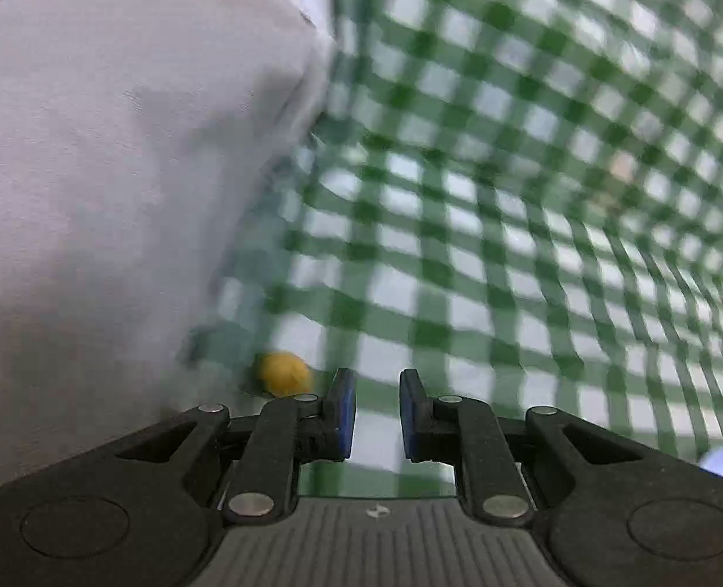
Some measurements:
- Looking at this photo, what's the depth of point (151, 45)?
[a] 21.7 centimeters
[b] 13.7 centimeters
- b
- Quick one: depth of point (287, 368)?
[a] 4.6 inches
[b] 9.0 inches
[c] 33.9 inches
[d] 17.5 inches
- b
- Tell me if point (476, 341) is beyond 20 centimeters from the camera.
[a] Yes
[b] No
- a
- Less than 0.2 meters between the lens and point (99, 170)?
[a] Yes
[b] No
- a
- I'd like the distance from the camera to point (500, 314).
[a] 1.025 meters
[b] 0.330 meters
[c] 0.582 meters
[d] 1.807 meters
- b
